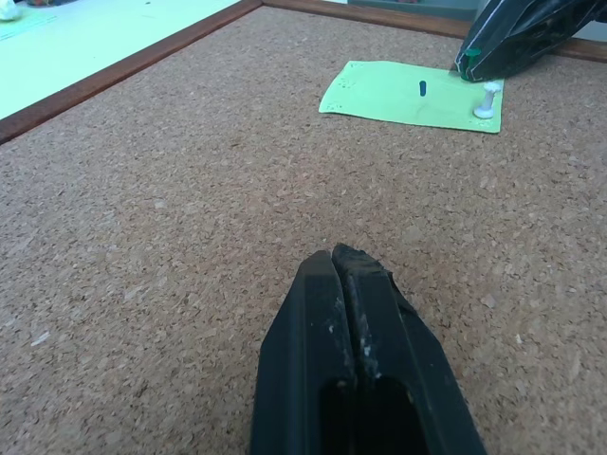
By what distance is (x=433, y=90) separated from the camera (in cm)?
16.9

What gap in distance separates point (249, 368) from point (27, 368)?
0.059m

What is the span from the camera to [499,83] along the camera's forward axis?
6.65 inches

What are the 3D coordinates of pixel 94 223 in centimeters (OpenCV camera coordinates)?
(-7.3, -0.2, 12.8)

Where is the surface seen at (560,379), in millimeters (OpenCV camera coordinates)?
(59, 35, 84)

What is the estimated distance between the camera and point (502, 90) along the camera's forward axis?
16.5 centimetres

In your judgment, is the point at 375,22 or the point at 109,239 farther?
the point at 375,22

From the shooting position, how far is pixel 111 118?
17.4 centimetres

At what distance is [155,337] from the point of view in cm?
9.8

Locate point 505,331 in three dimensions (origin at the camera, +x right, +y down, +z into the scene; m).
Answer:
(0.051, 0.026, 0.093)

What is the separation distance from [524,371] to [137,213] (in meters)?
0.124

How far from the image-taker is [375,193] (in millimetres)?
127

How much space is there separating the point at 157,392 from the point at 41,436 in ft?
0.090

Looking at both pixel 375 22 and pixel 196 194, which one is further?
pixel 375 22

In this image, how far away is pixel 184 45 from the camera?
0.236 meters

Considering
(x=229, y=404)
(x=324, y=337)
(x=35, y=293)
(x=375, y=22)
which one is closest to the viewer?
(x=324, y=337)

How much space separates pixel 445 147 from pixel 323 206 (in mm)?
54

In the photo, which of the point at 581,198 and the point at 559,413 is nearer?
the point at 559,413

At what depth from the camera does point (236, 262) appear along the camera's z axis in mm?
112

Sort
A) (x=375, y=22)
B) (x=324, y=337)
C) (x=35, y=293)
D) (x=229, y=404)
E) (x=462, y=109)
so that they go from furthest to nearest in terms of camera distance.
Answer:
(x=375, y=22) > (x=462, y=109) > (x=35, y=293) > (x=229, y=404) > (x=324, y=337)

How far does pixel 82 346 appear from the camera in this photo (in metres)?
0.098

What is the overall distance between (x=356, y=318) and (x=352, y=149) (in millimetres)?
91

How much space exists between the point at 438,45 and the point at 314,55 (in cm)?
6.9
